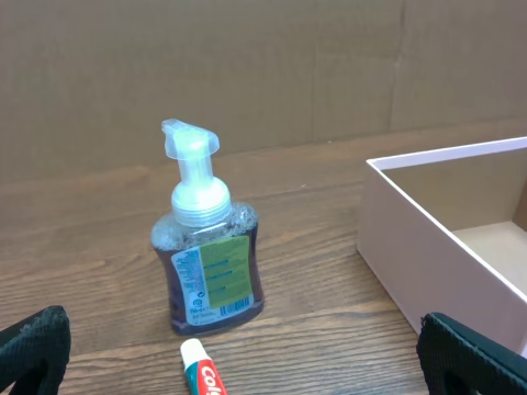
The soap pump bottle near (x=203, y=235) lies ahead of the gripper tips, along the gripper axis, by 14.5 cm.
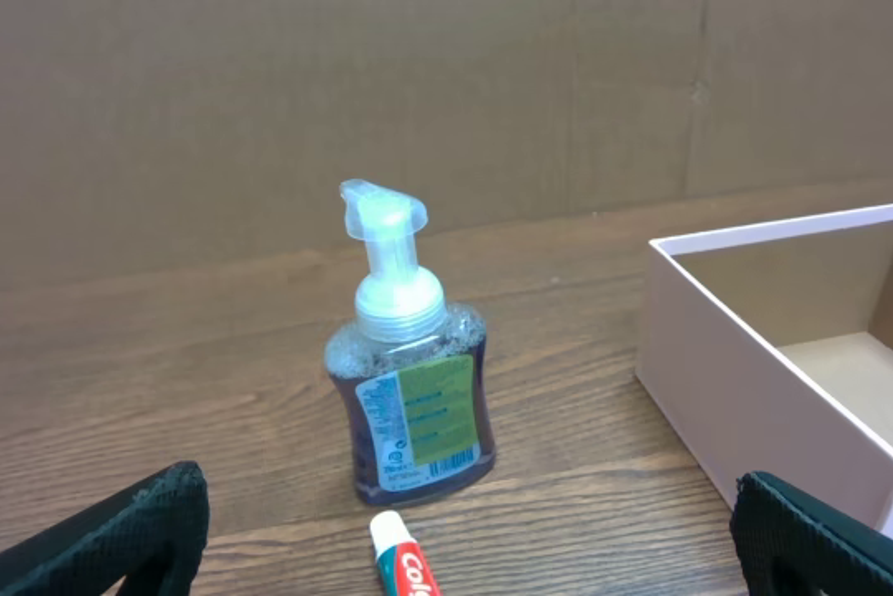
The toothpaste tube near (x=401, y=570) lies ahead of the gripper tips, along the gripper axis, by 9.3 cm.
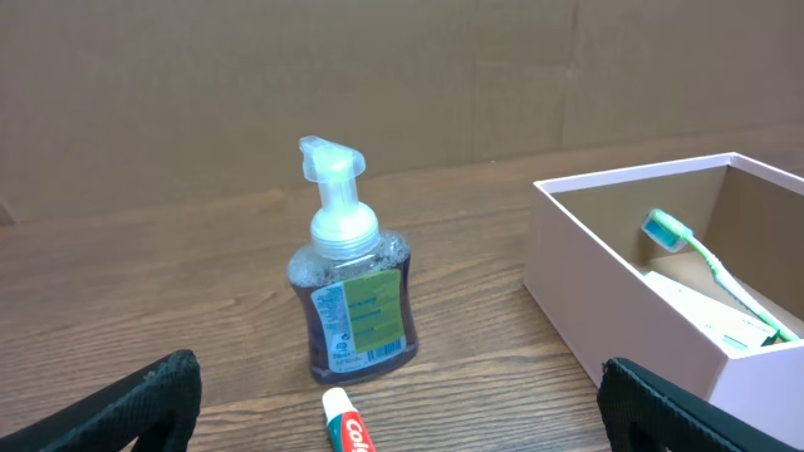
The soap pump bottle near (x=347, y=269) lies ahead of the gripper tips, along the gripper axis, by 14.4 cm.
